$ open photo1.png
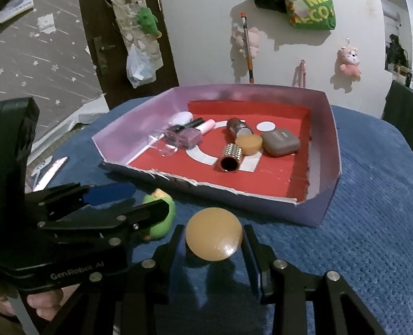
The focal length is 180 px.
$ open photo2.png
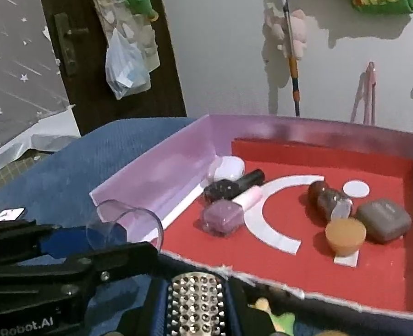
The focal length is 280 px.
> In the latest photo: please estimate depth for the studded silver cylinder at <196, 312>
The studded silver cylinder at <196, 312> sits about 3.6 inches away.
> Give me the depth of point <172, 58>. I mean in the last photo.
61.3 inches from the camera.
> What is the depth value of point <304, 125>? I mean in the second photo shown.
Estimated at 13.3 inches.
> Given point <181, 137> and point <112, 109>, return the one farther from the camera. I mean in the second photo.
Point <112, 109> is the more distant one.
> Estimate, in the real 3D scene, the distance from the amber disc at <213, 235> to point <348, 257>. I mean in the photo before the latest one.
~4.9 inches
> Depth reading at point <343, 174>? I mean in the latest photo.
Estimated at 12.7 inches.
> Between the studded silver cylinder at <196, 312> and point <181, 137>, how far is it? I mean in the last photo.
Approximately 11.3 inches.
